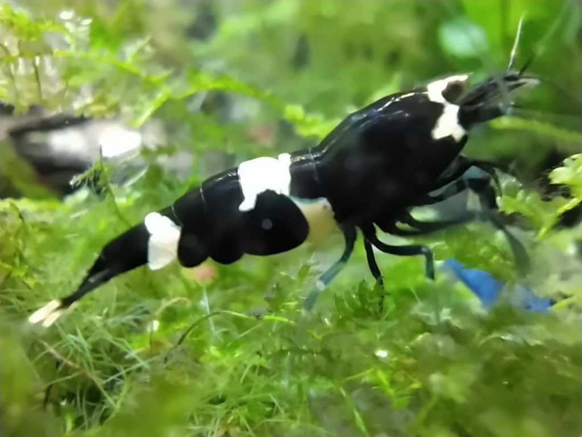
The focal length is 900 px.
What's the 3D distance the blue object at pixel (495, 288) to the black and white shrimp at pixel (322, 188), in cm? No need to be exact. 1
